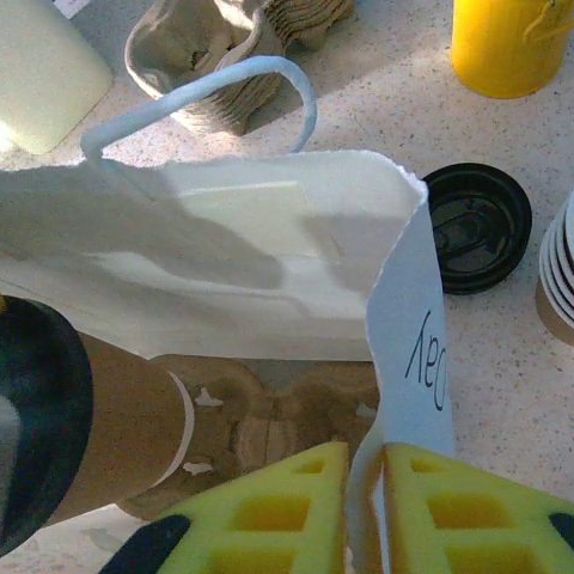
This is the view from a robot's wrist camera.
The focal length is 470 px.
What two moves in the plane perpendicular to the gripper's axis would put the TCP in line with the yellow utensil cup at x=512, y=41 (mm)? right 105, up 86
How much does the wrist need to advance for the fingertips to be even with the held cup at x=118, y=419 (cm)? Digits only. 7.0
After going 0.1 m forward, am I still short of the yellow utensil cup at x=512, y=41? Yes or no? Yes.
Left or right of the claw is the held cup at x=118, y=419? left
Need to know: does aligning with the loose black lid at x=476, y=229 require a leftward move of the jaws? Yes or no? No.
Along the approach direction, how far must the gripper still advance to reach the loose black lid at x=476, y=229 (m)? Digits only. 0.248
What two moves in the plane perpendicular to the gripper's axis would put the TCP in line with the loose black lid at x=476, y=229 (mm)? right 81, down 34
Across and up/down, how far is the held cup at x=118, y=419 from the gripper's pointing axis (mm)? left 94, down 51
